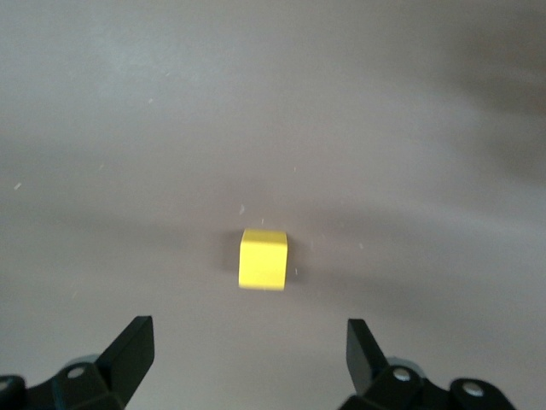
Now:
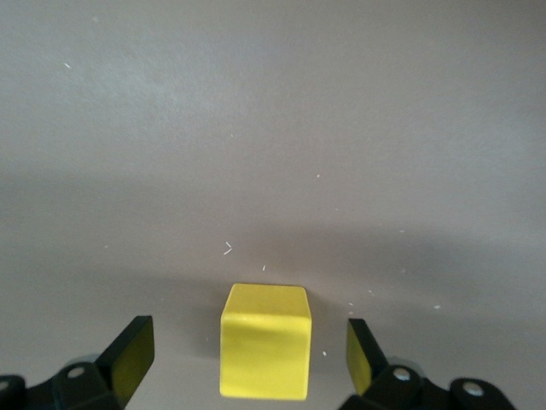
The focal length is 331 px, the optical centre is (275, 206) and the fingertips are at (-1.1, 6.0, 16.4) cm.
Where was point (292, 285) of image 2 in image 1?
[278, 231]
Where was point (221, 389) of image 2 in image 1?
[239, 281]
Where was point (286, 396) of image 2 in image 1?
[273, 285]
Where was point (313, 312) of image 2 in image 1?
[290, 246]
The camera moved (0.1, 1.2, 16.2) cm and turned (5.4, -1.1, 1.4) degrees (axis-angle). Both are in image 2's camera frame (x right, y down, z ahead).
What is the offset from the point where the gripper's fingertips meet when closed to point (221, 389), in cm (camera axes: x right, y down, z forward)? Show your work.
Same point in image 1: (239, 281)
Lens distortion: small
With the camera's turn undone = (239, 281) rotated by (-5.4, 1.1, -1.4) degrees = (247, 315)
Shift in y = 315 − 389 = -74 px
Pixels from centre = 315 − 206 = 109 px
Depth = (focal length × move down − pixels from centre × move ahead) / shift = (331 × 1.2 − 109 × 16.2) / (-74) = (397.2 − 1765.8) / (-74) = -1368.6 / (-74) = 18.5 cm
Right of the camera = (x − centre x) × depth / focal length = (221 − 275) × 18.5 / 331 = -3.0 cm
Down from the camera = (y − centre y) × depth / focal length = (389 − 206) × 18.5 / 331 = 10.2 cm
From the fingertips = (right, down, depth) − fingertips = (-3.0, 10.2, 18.5) − (-1.1, 6.0, 16.4) = (-1.9, 4.2, 2.1) cm
Between the fingers? no
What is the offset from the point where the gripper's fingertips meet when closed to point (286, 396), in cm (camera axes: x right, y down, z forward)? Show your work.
Same point in image 1: (273, 285)
Lens distortion: small
With the camera's turn undone = (273, 285) rotated by (-5.4, 1.1, -1.4) degrees = (282, 319)
Shift in y = 319 − 396 = -77 px
Pixels from centre = 319 − 206 = 113 px
Depth = (focal length × move down − pixels from centre × move ahead) / shift = (331 × 1.2 − 113 × 16.2) / (-77) = (397.2 − 1830.6) / (-77) = -1433.4 / (-77) = 18.6 cm
Right of the camera = (x − centre x) × depth / focal length = (286 − 275) × 18.6 / 331 = 0.6 cm
Down from the camera = (y − centre y) × depth / focal length = (396 − 206) × 18.6 / 331 = 10.7 cm
From the fingertips = (right, down, depth) − fingertips = (0.6, 10.7, 18.6) − (-1.1, 6.0, 16.4) = (1.7, 4.7, 2.2) cm
Between the fingers? no
